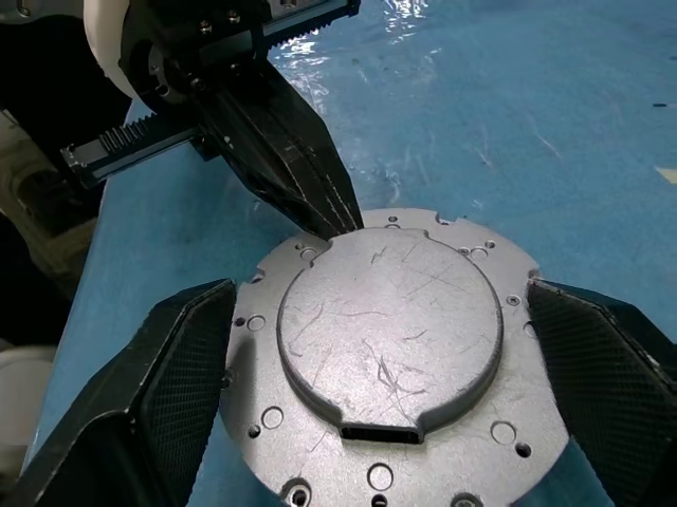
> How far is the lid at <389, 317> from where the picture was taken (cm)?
9.4
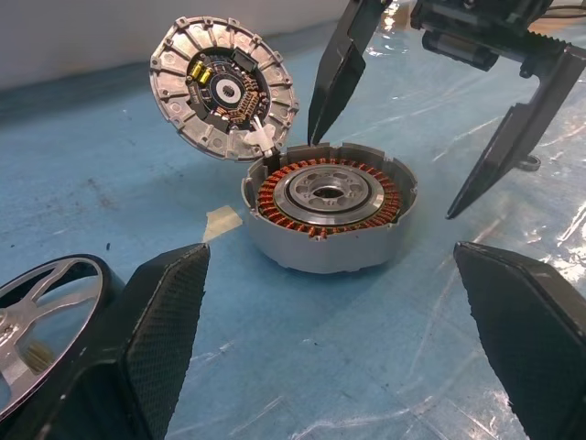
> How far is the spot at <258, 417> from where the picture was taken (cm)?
12.9
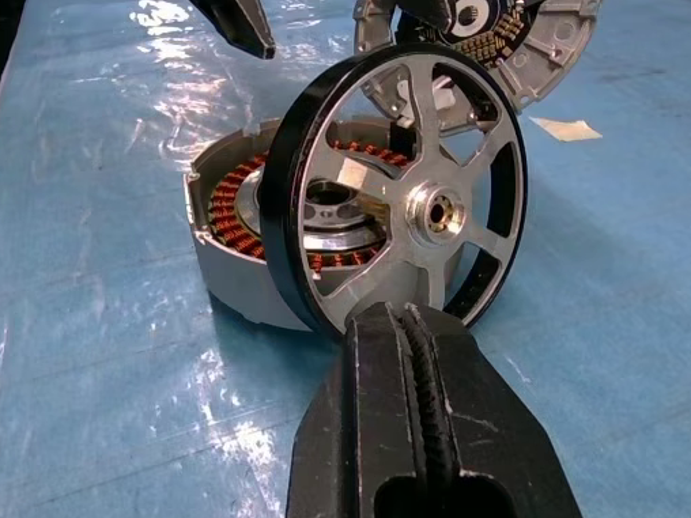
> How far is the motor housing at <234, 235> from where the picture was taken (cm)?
14.7
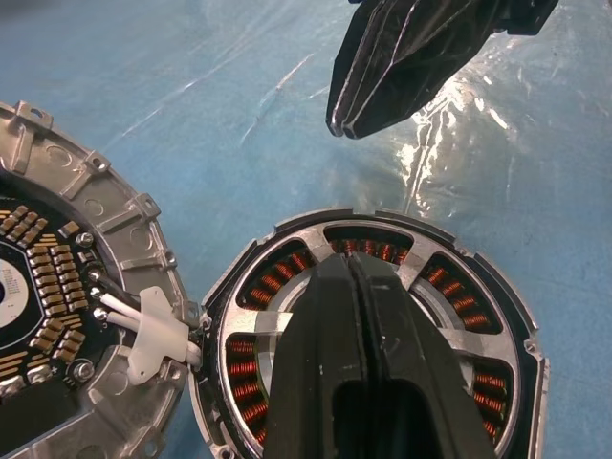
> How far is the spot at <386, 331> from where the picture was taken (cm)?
6.4
